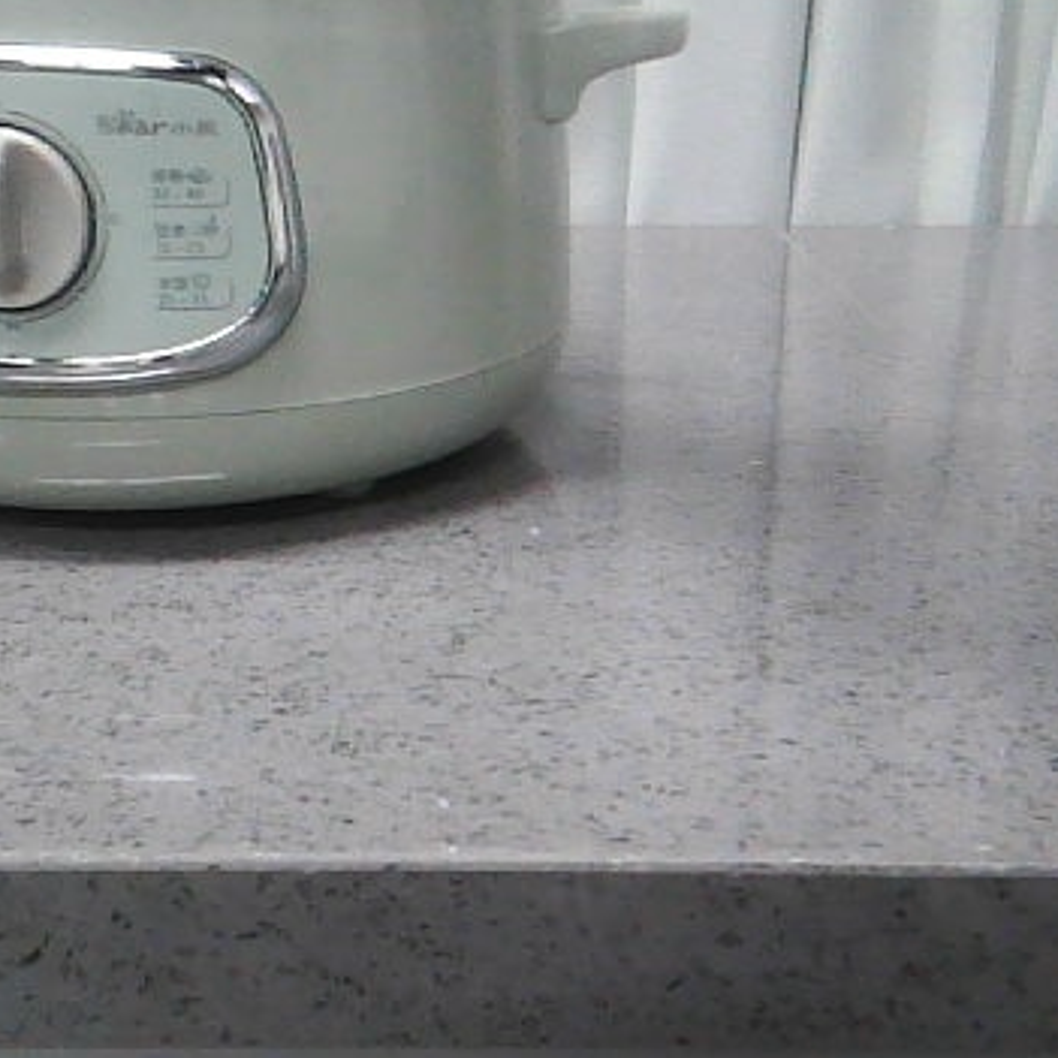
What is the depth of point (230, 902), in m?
0.25
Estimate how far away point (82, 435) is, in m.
0.35
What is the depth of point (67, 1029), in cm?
26.3
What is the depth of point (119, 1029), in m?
0.26
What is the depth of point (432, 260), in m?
0.37
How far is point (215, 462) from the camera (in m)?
0.36
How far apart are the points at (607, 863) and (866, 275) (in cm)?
67.7
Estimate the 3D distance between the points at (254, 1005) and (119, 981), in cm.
2.4
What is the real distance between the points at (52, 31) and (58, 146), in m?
0.03
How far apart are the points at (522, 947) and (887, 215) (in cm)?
68.9
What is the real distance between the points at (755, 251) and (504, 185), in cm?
48.5
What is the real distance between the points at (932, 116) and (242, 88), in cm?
60.7
